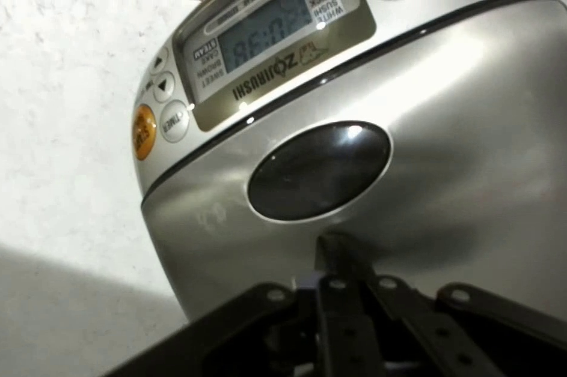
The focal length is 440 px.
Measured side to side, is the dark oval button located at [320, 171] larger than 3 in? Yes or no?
No.
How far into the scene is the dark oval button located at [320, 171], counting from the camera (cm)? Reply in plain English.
From the viewpoint of this photo, the dark oval button located at [320, 171] is 17.5 cm away.
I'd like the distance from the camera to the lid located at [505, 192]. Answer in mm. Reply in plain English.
Relative to the camera, the lid located at [505, 192] sits at a depth of 161 mm.
